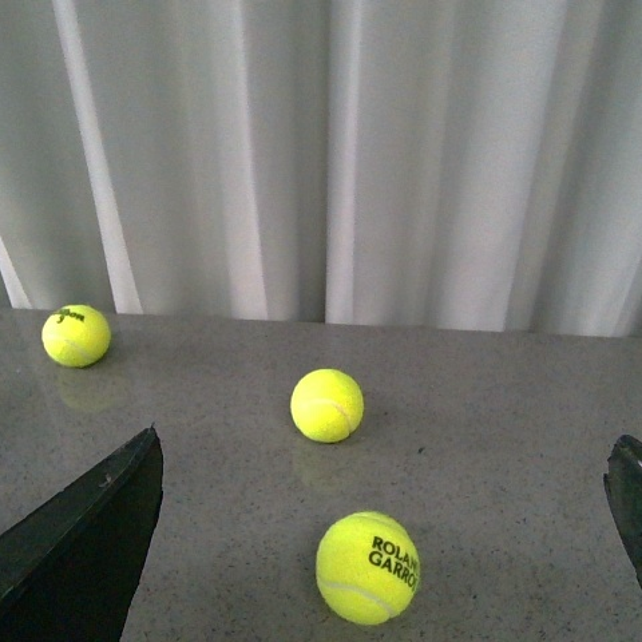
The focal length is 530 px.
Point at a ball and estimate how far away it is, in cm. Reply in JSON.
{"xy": [368, 565], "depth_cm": 32.4}
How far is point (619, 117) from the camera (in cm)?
56.9
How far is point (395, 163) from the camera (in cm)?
59.6
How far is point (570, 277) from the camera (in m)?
0.680
